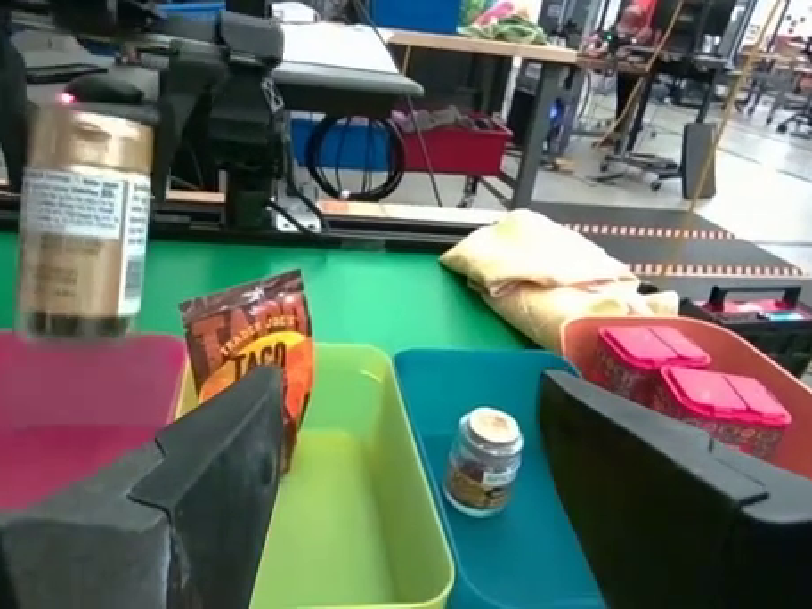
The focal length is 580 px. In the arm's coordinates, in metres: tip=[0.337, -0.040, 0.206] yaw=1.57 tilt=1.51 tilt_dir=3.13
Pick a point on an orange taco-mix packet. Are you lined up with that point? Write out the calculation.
Orange taco-mix packet: pixel (250, 321)
Where the gripper would land if lowered vertically: below the image
Gap right in the image: about -0.060 m
Gap up in the image: about 0.182 m
Image right, in the arm's axes = (cos(yaw), sin(yaw)) = (cos(1.57), sin(1.57)) = (0.001, 1.000)
Image up, in the arm's axes = (-sin(yaw), cos(yaw)) = (-1.000, 0.001)
Move = gap right * image right + gap up * image up = -0.060 * (0.001, 1.000) + 0.182 * (-1.000, 0.001) = (-0.182, -0.060) m
Goal = tip + move = (0.337, -0.040) + (-0.182, -0.060) = (0.155, -0.100) m
Length of the move = sqrt((-0.182)^2 + (-0.060)^2) = 0.192 m
Lined up (within 0.02 m)? 0.192 >= 0.02, so no
